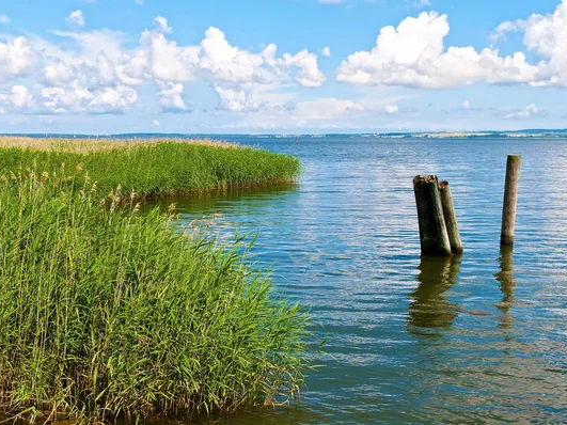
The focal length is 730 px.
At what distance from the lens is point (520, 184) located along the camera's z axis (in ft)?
159

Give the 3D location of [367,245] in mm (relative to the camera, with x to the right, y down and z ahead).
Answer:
(2525, 975, 21971)

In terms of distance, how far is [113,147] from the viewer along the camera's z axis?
39826mm

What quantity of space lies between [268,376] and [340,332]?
3.32m

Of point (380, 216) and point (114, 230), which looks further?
point (380, 216)

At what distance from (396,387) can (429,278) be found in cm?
747

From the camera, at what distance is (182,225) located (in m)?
10.4

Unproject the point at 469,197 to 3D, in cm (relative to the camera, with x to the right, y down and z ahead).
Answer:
(967, -81, 3828)

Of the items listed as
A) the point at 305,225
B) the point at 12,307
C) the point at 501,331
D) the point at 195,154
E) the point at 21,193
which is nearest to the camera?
the point at 12,307

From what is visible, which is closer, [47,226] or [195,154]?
[47,226]

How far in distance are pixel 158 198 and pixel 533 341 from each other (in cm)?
2680

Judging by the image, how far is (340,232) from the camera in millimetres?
24979

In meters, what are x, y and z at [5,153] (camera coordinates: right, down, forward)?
(-11.70, -2.50, 30.73)

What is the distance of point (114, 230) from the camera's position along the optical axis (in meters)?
9.42

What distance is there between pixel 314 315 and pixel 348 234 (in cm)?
1120

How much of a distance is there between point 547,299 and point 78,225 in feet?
32.2

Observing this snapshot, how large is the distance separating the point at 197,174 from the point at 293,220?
12.8 metres

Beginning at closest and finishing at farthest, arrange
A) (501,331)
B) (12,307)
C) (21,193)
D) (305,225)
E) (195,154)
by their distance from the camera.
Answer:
(12,307), (21,193), (501,331), (305,225), (195,154)

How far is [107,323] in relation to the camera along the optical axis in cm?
783

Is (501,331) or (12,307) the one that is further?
(501,331)

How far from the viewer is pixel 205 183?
40.1 meters

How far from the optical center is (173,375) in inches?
319

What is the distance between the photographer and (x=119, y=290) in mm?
8126
